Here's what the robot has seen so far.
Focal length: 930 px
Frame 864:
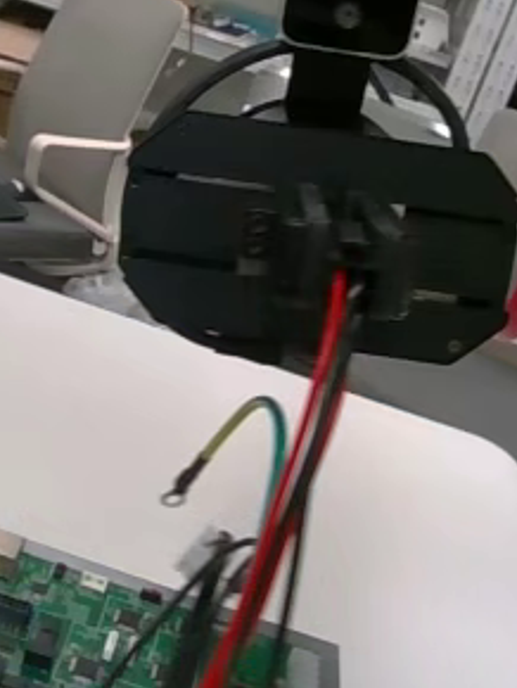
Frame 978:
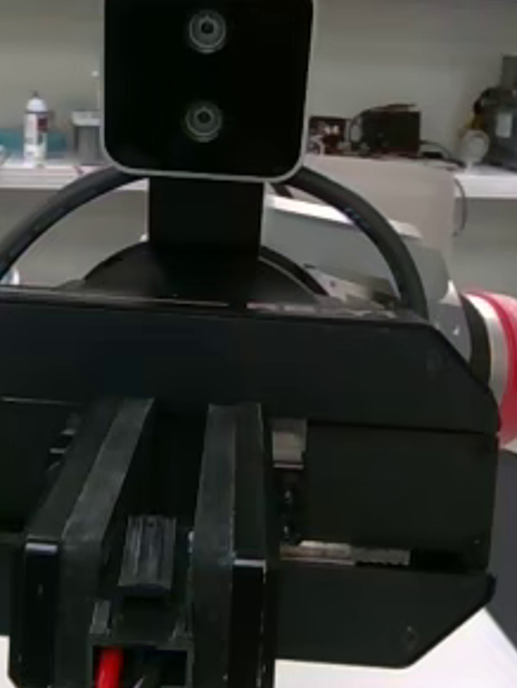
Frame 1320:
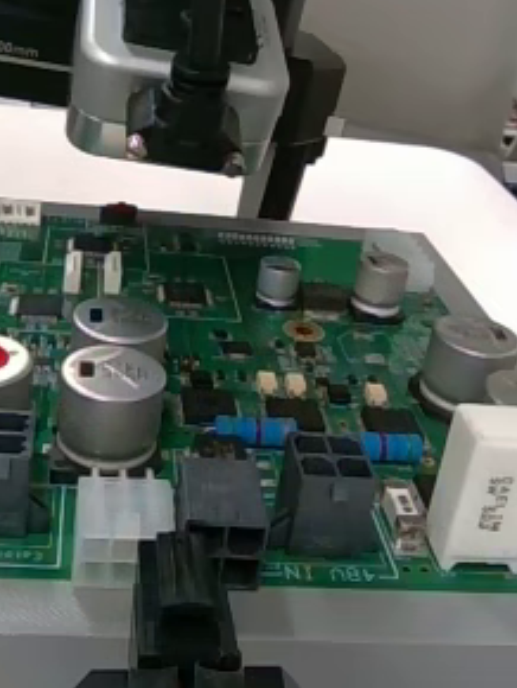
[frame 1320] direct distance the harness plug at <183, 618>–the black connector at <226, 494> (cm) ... 2.8
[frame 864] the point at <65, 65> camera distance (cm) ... 198.1
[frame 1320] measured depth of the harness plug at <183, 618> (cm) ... 11.7
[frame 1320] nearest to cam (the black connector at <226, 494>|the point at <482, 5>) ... black connector at <226, 494>
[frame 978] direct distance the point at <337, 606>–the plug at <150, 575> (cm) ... 6.8
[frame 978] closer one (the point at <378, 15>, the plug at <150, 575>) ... plug at <150, 575>
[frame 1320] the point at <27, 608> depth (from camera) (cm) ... 13.1
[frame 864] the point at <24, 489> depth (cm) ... 71.8
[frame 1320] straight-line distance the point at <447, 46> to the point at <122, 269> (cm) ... 160.3
